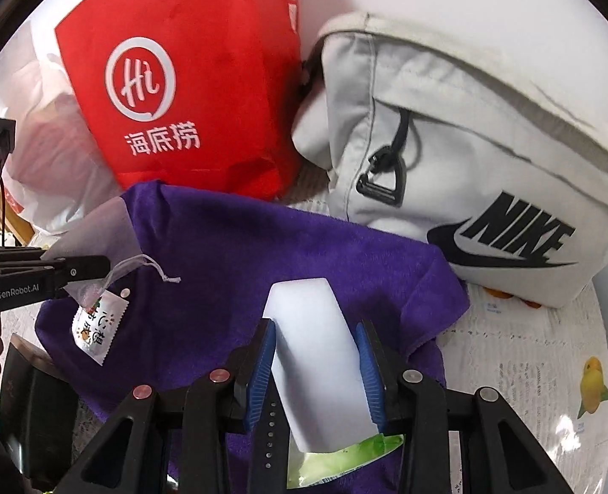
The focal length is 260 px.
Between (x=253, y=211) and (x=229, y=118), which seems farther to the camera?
(x=253, y=211)

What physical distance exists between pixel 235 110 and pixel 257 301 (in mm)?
150

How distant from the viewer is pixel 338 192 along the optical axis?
0.645 feet

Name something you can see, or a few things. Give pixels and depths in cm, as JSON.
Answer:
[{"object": "grey Nike bag", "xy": [480, 162], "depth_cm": 12.5}, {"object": "green packet", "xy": [344, 455], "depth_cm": 10.3}, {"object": "white sponge block", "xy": [314, 353], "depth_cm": 10.0}, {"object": "small white sachet", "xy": [96, 332], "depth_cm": 16.8}]

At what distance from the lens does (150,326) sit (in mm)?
179

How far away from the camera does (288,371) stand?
10.1cm

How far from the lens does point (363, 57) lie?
0.418 ft

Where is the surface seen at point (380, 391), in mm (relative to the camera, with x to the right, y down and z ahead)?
(22, 42, 66)

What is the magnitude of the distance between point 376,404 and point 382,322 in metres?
0.11

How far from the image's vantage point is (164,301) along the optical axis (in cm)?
19.5

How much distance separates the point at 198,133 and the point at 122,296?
0.521 feet

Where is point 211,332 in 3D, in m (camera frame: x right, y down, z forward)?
(-0.070, 0.063, 0.179)

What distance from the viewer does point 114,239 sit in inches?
6.80

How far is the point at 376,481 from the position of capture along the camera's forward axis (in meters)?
0.09

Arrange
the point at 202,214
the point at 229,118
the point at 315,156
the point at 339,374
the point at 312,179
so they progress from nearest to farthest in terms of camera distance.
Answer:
1. the point at 339,374
2. the point at 229,118
3. the point at 315,156
4. the point at 202,214
5. the point at 312,179

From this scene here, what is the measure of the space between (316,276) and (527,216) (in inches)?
6.42

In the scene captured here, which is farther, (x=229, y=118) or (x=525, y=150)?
(x=229, y=118)

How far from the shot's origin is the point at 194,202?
0.763 ft
